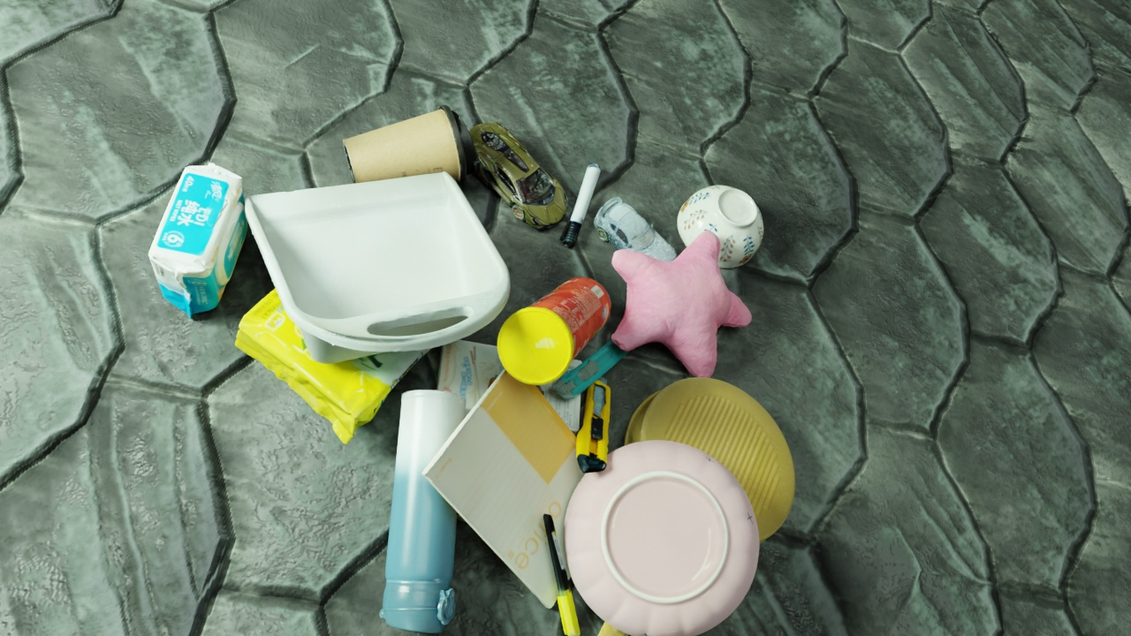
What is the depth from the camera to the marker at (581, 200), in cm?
101.4
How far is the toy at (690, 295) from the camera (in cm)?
94.7
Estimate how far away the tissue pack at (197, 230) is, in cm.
82.2
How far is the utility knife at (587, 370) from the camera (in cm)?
90.6
